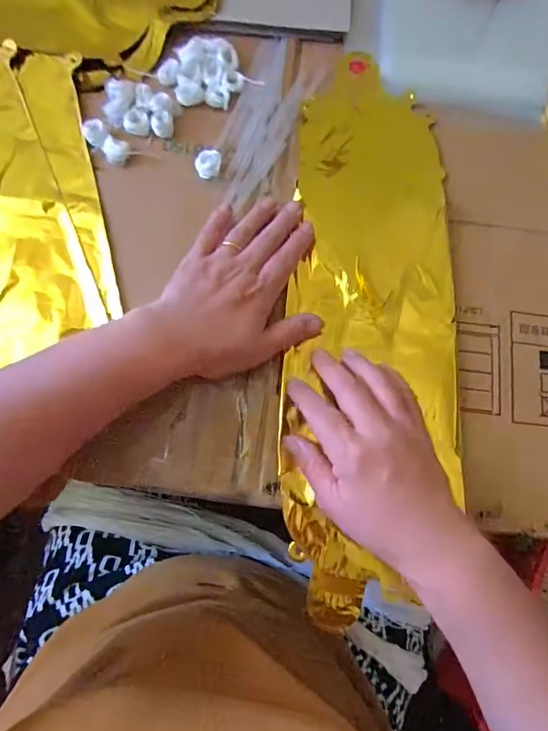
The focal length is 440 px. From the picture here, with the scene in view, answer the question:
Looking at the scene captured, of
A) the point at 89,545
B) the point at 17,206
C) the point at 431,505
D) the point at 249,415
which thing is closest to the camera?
the point at 431,505

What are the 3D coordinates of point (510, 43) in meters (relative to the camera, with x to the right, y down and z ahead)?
(0.302, -0.410, 0.566)

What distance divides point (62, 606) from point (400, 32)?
2.608 feet

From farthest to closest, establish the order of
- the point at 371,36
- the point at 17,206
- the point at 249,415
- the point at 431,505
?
the point at 371,36, the point at 17,206, the point at 249,415, the point at 431,505

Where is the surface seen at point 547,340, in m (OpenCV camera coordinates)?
(0.220, -0.020, 0.355)

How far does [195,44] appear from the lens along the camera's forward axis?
0.407 m

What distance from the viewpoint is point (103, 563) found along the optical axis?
0.466 m

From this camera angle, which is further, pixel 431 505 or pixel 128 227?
pixel 128 227

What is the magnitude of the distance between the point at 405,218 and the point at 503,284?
97mm

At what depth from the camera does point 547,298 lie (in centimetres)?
36.2

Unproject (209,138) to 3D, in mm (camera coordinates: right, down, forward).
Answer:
(-57, -202, 392)

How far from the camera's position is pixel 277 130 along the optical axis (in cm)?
39.4

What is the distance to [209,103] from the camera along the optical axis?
39.6cm

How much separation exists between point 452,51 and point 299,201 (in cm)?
41.7

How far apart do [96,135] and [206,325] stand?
8.23 inches

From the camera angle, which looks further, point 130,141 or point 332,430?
point 130,141

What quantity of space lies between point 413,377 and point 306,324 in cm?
9.2

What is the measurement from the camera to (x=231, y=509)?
1.893ft

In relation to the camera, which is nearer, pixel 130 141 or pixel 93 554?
pixel 130 141

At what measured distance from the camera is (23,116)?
15.29 inches

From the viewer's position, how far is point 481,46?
580 mm

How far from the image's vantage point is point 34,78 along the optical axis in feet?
1.309

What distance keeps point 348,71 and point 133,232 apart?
256 mm
